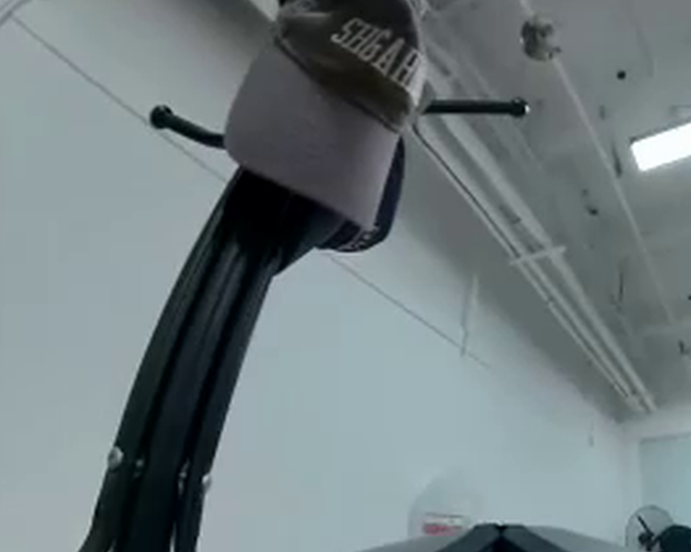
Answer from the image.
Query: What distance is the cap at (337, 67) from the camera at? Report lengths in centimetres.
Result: ~24.8 cm
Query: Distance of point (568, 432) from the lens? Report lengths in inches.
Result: ~114.1 in
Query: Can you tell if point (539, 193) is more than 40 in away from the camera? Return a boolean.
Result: true
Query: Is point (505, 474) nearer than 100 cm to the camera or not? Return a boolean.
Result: false
